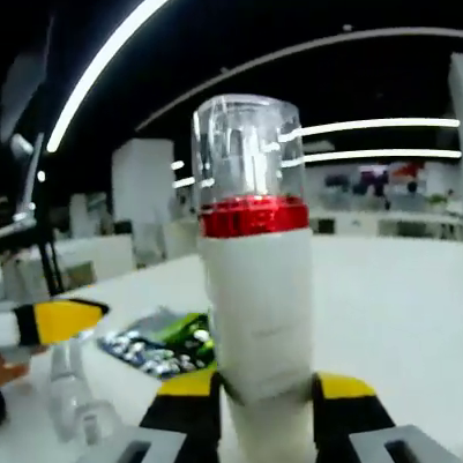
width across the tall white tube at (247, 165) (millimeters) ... 35
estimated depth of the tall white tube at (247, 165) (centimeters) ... 7
